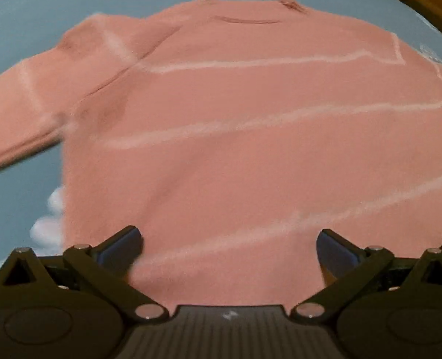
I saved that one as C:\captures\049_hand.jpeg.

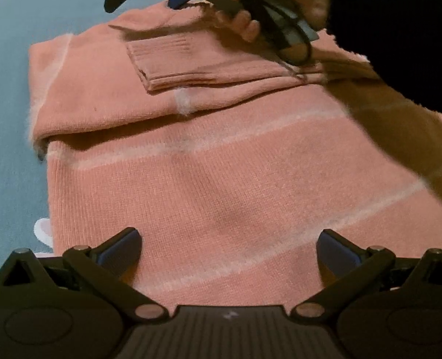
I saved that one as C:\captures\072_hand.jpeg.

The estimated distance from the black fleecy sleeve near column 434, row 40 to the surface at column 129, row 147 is 235 mm.
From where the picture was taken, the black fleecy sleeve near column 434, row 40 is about 132 mm away.
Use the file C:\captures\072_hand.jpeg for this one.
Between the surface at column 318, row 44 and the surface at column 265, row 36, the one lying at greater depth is the surface at column 318, row 44.
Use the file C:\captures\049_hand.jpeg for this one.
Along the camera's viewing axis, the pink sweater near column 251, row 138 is 187 mm out.
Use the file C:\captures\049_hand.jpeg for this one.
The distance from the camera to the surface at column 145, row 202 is 155 mm.
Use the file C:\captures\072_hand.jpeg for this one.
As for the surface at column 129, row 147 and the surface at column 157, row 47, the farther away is the surface at column 157, row 47.
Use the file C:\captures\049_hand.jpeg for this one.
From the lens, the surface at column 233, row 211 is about 156 mm away.
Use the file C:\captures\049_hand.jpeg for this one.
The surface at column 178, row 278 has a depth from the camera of 132 mm.
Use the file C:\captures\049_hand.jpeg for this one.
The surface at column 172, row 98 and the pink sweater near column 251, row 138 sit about 72 mm from each other.
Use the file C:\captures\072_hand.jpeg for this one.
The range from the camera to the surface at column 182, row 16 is 284 mm.
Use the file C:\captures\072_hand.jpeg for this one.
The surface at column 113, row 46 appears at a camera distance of 228 mm.
